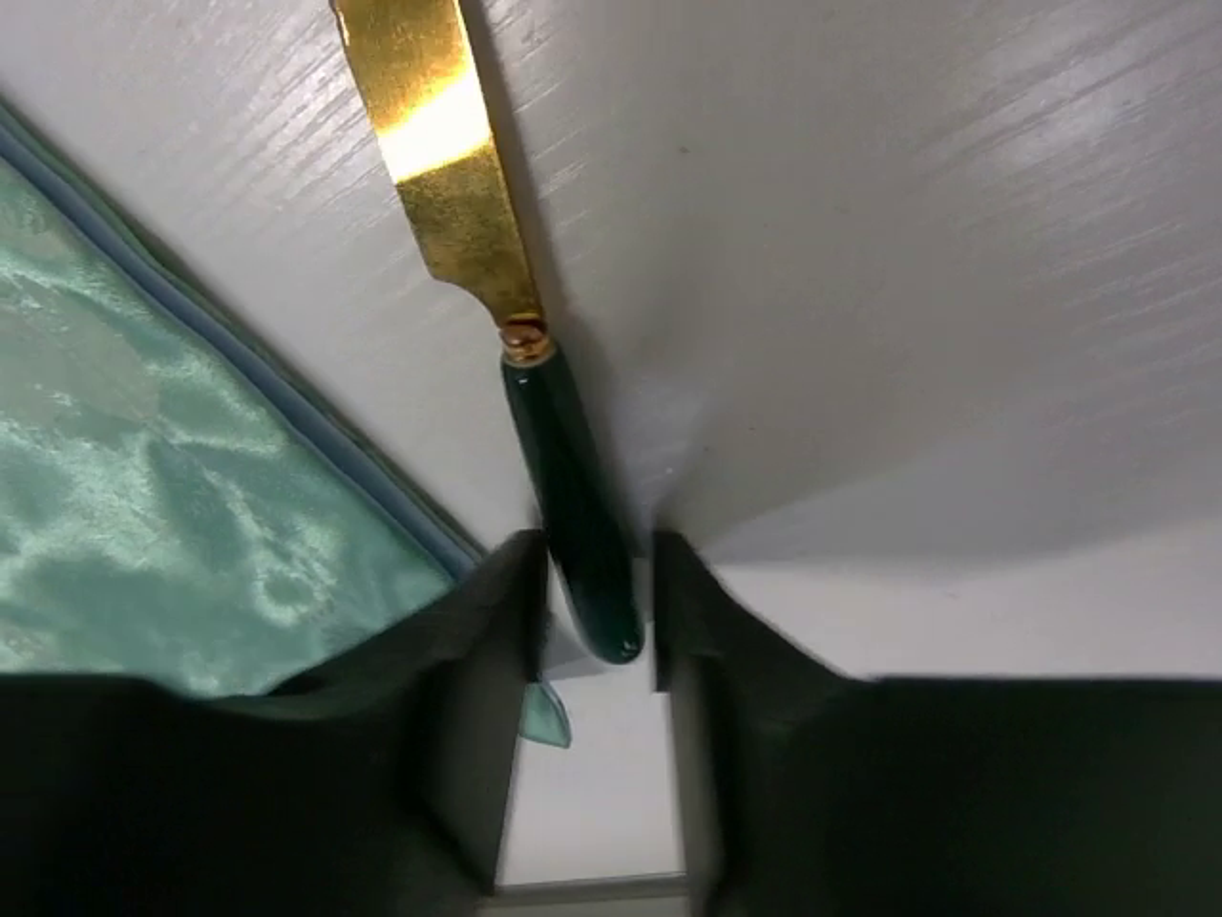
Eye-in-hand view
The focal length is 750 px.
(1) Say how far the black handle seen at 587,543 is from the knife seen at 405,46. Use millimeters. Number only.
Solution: 84
